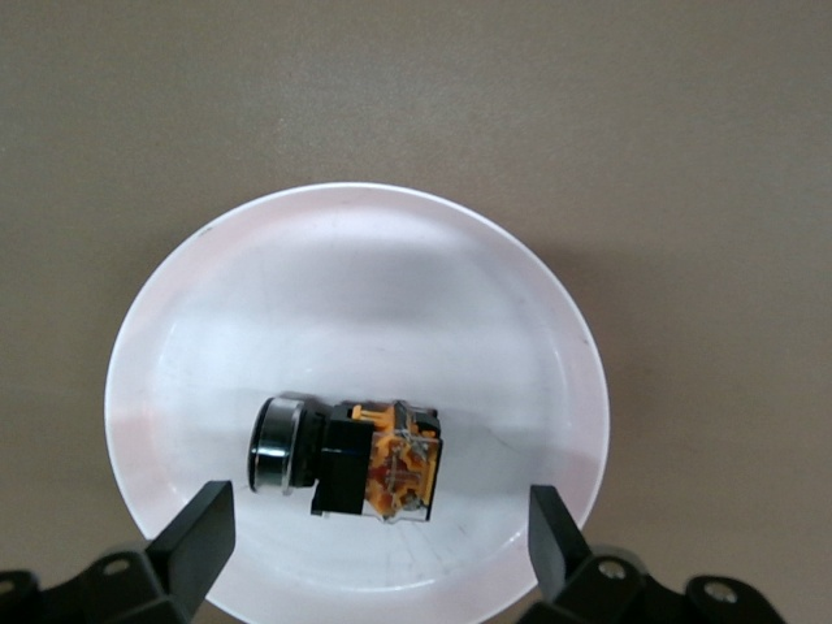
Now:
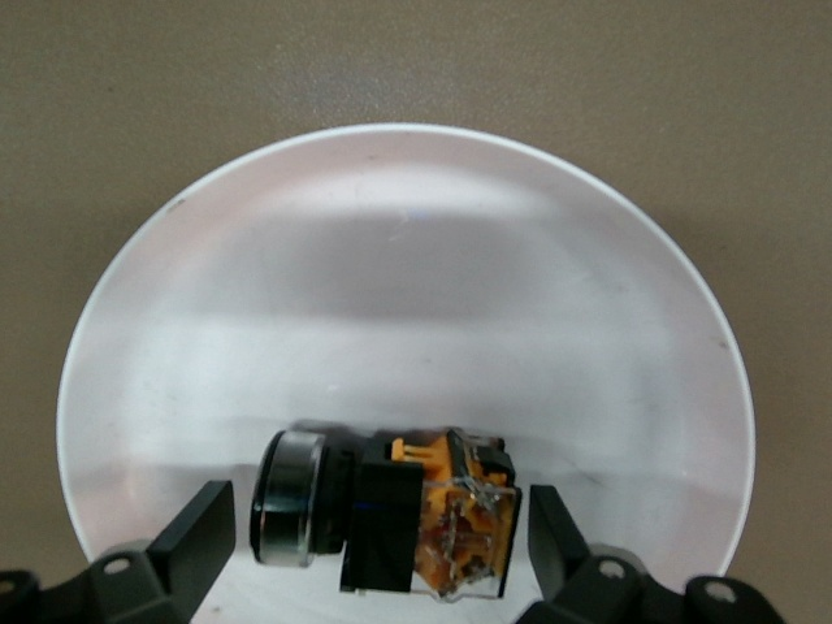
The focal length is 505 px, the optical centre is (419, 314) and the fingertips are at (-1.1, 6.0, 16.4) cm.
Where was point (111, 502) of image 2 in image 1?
[138, 449]
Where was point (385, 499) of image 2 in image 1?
[345, 446]
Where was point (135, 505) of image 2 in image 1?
[155, 453]
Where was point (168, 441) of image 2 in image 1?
[183, 405]
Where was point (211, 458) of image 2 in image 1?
[216, 417]
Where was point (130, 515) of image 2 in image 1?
[151, 460]
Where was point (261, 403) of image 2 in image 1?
[257, 378]
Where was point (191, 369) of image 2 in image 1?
[204, 351]
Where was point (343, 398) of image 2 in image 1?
[318, 375]
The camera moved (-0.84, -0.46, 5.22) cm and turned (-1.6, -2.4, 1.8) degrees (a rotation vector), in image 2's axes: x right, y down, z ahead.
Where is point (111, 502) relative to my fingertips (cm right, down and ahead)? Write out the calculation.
In image 1: (138, 449)
Lens distortion: small
Without the rotation = (138, 449) rotated by (1.6, 2.4, -1.8) degrees = (171, 439)
Shift in y = 439 - 502 = -63 px
Pixels from centre = 439 - 314 = 125 px
Depth = (focal length * move down - pixels from centre * move ahead) / shift = (505 * (-0.46) - 125 * 5.22) / (-63) = (-232.3 - 652.5) / (-63) = -884.8 / (-63) = 14.0 cm
Right of the camera ≈ -8.7 cm
Down from the camera ≈ 5.3 cm
From the fingertips = (right, down, depth) - fingertips = (-8.7, 5.3, 14.0) - (-1.1, 6.0, 16.4) = (-7.6, -0.7, -2.4) cm
Between the fingers? no
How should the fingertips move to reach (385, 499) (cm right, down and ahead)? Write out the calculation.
In image 1: (345, 446)
Lens distortion: small
Without the rotation = (345, 446) rotated by (1.6, 2.4, -1.8) degrees = (371, 432)
Shift in y = 432 - 499 = -67 px
Pixels from centre = 432 - 314 = 118 px
Depth = (focal length * move down - pixels from centre * move ahead) / shift = (505 * (-0.46) - 118 * 5.22) / (-67) = (-232.3 - 615.96) / (-67) = -848.26 / (-67) = 12.7 cm
Right of the camera = (x - centre x) * depth / focal length = (385 - 419) * 12.7 / 505 = -0.9 cm
Down from the camera = (y - centre y) * depth / focal length = (499 - 314) * 12.7 / 505 = 4.7 cm
From the fingertips = (right, down, depth) - fingertips = (-0.9, 4.7, 12.7) - (-1.1, 6.0, 16.4) = (0.2, -1.3, -3.7) cm
Between the fingers? maybe
